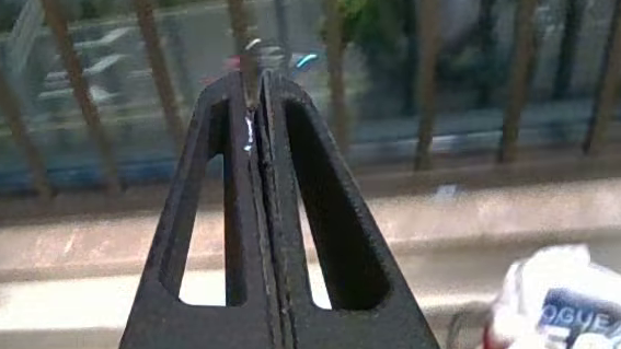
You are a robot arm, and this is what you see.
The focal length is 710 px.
[request] What's the range from the camera to pixel (472, 169)?
A: 483 cm B: 115 cm C: 989 cm D: 236 cm
[reply] B
[request] what's the real distance pixel (456, 22) to pixel (144, 4)
A: 43 cm B: 27 cm
[reply] A
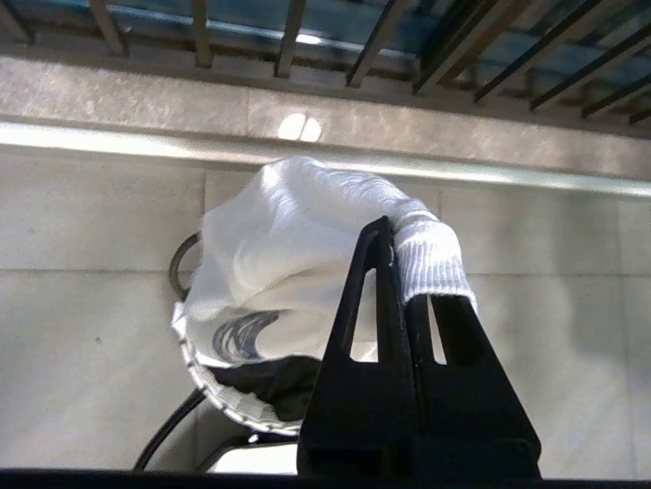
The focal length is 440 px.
[request] What's the range from the camera to pixel (162, 102)?
A: 82 cm B: 42 cm C: 59 cm
[reply] A
[request] what's the real distance pixel (603, 169) to pixel (162, 102)
A: 148 cm B: 95 cm C: 231 cm
[reply] B
